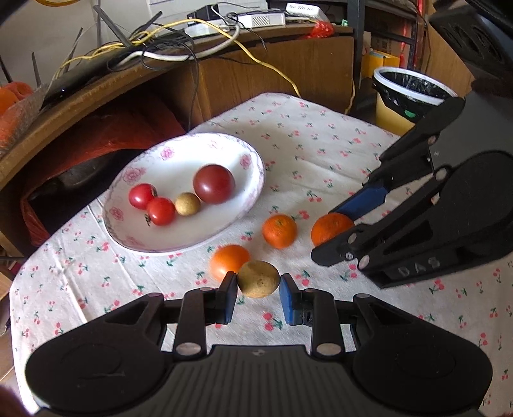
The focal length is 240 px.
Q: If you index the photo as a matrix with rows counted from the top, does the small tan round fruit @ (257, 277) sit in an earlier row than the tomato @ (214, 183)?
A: no
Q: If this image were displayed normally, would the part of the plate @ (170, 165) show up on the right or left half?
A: left
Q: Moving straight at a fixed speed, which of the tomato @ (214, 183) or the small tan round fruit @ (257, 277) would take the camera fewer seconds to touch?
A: the small tan round fruit
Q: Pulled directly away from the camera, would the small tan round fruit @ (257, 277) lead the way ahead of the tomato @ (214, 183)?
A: no
